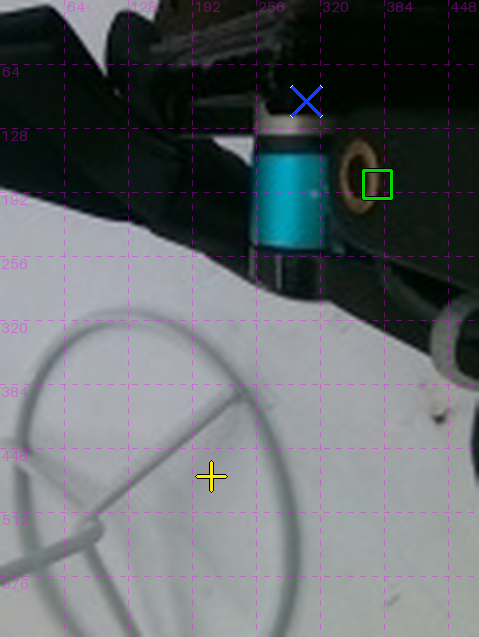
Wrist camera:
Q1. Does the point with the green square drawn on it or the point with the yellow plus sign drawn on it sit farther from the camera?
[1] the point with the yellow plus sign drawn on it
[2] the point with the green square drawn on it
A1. 1

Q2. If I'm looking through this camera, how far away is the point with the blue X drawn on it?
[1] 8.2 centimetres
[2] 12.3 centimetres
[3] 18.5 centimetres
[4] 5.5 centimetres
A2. 1

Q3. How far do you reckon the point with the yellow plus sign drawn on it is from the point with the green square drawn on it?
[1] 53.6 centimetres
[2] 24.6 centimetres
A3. 2

